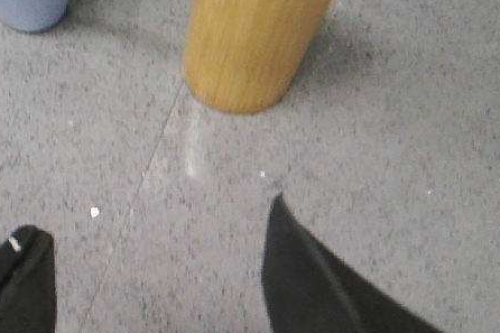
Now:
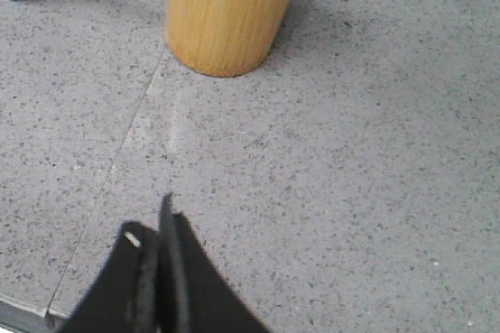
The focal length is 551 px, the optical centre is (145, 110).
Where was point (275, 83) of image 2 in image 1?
[294, 121]
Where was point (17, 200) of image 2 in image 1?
hidden
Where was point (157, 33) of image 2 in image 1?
[174, 67]
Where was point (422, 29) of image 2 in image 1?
[445, 60]
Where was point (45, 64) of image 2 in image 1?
[61, 102]
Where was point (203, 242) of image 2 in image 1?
[221, 291]
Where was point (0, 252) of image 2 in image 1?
hidden
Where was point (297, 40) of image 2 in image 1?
[317, 73]
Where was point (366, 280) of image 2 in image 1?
hidden
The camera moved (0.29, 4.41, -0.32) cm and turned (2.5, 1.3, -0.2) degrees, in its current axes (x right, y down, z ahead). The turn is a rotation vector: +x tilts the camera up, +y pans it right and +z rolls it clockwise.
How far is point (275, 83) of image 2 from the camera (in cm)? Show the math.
In image 1: (294, 121)
Lens distortion: small
With the camera's turn undone = (294, 121) rotated by (-2.5, -1.3, 0.2) degrees = (281, 145)
Parallax in y = 145 − 83 = 62 px
Pixels from centre = 145 − 110 = 35 px
Depth = (focal length × move down − pixels from centre × move ahead) ÷ parallax = (551 × 4.41 − 35 × (-0.32)) ÷ 62 = (2429.91 − (-11.2)) ÷ 62 = 2441.11 ÷ 62 = 39.4 cm
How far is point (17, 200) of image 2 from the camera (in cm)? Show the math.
In image 1: hidden, so can't triangulate
Estimated depth ≈ 33.6 cm
